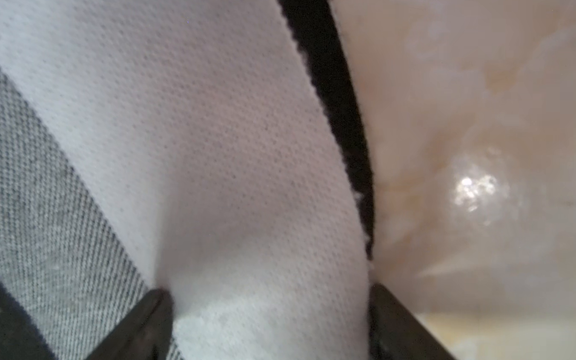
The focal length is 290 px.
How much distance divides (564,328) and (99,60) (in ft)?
0.478

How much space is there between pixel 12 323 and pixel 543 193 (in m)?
0.215

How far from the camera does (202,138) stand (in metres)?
0.076

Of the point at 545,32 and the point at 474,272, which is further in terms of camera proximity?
the point at 474,272

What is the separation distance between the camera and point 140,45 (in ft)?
0.214

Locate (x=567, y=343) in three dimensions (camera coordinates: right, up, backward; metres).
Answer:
(0.080, -0.043, -0.096)

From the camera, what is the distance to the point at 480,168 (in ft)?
0.266

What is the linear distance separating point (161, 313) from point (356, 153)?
0.244 feet

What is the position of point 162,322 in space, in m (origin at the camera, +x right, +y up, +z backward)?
(-0.039, -0.041, -0.090)

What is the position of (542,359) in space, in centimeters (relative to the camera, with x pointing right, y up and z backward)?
(7.5, -4.9, -10.0)

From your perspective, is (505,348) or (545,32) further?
(505,348)

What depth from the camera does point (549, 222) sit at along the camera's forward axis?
3.29 inches

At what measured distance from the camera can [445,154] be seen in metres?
0.081

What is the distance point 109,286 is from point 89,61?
80mm

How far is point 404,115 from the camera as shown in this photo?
79 mm

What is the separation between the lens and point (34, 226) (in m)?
0.101

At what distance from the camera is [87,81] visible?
6.9cm

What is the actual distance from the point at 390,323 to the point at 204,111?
0.238 feet

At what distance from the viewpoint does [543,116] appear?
7.4 centimetres

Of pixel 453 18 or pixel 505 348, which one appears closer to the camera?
pixel 453 18

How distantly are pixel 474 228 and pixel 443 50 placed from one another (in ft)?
0.154
